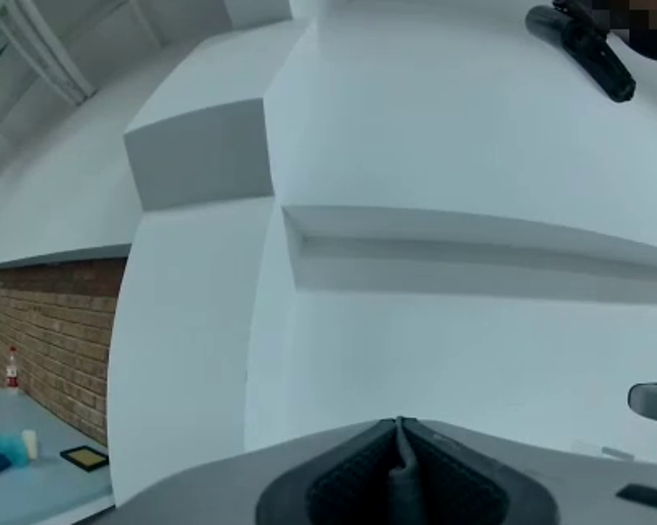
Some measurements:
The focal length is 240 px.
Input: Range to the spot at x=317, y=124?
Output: 65.1 cm.
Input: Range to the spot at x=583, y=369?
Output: 39.2 cm.
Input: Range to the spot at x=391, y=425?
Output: 8.5 cm.
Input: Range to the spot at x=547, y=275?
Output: 51.5 cm.
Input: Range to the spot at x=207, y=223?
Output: 55.8 cm.
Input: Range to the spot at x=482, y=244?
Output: 57.5 cm.
